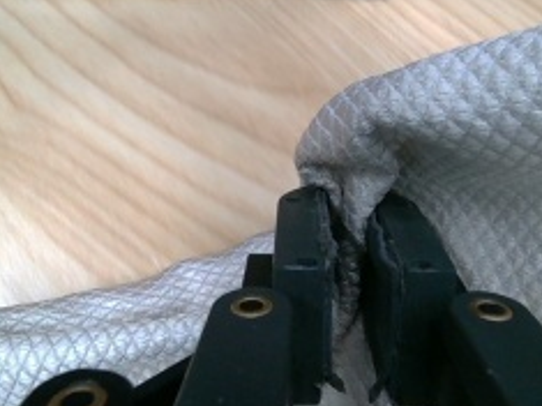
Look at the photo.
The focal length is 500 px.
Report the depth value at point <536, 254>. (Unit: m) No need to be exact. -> 0.09 meters.
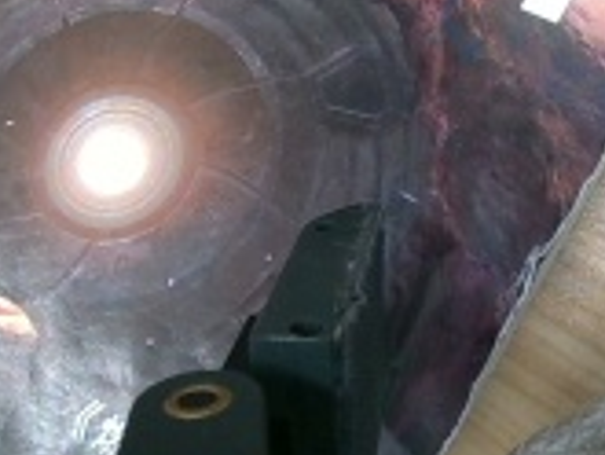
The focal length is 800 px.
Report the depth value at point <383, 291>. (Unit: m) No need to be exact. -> 0.09 meters.
